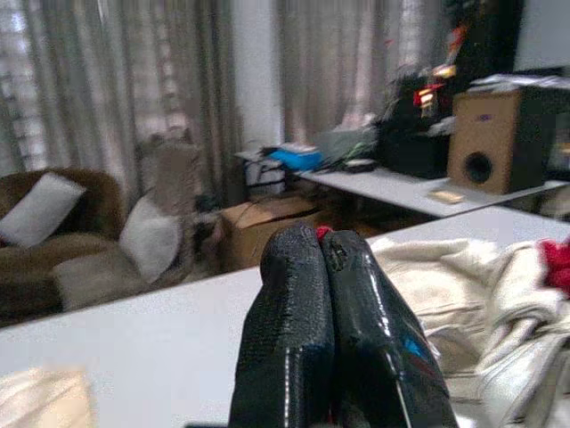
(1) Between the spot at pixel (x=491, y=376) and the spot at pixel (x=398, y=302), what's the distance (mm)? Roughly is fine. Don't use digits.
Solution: Three hundred sixty-seven millimetres
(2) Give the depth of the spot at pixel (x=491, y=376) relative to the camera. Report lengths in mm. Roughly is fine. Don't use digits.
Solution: Three hundred fifty-five millimetres
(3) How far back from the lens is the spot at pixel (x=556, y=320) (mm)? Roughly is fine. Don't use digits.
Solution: Three hundred seventy-nine millimetres
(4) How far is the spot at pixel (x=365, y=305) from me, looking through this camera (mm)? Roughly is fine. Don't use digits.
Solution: Sixty-four millimetres
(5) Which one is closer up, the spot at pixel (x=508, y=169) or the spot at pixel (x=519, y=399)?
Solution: The spot at pixel (x=519, y=399)
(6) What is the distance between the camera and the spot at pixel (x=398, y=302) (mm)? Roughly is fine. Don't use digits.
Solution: Sixty-seven millimetres
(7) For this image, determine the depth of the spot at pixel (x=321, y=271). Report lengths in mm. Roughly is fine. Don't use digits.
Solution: Seventy-four millimetres
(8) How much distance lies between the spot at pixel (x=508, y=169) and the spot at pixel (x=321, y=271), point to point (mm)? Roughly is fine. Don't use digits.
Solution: One thousand three hundred fifty-four millimetres
